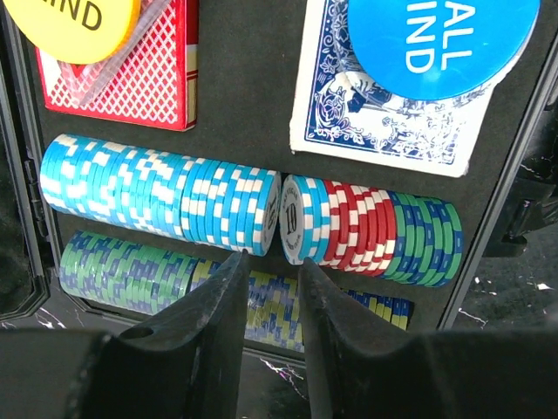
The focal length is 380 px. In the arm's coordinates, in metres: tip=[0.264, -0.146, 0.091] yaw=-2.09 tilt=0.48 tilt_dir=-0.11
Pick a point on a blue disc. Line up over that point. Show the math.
Blue disc: at (434, 47)
Going straight down, the gripper lands at: (279, 238)
Gap right in the picture ~ 0.048 m
Gap up in the picture ~ 0.077 m
Picture right, in the arm's axes = (cos(yaw), sin(yaw)) = (cos(-2.09), sin(-2.09)) = (-0.496, -0.868)
Picture up, in the arm's axes = (-sin(yaw), cos(yaw)) = (0.868, -0.496)
Move = gap right * picture right + gap up * picture up = 0.048 * (-0.496, -0.868) + 0.077 * (0.868, -0.496) = (0.043, -0.080) m
New position = tip + move = (0.264, -0.146) + (0.043, -0.080) = (0.307, -0.226) m
Distance to move = sqrt(0.043**2 + (-0.080)**2) = 0.091 m
Already lined up (within 0.02 m)? 0.091 >= 0.02, so no
